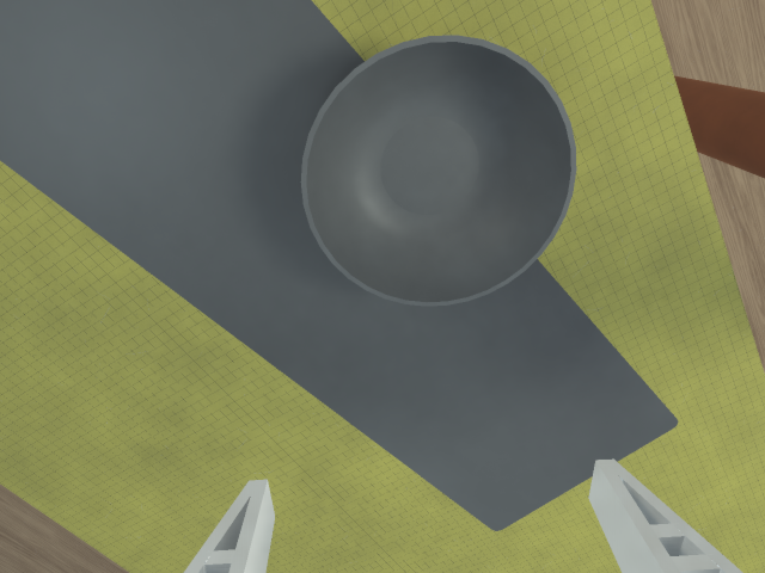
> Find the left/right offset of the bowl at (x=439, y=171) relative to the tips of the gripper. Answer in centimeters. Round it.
About 3 cm to the right, I think.
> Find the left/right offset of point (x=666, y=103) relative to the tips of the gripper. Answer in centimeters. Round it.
About 17 cm to the right, I think.
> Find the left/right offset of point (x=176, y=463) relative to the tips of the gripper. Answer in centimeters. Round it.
About 18 cm to the left, I think.
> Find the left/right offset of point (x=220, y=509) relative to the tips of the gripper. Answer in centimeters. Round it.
About 16 cm to the left, I think.
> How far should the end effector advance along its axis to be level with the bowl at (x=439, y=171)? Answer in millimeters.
Still 234 mm.
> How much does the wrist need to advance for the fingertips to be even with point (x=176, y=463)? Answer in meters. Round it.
Approx. 0.24 m.
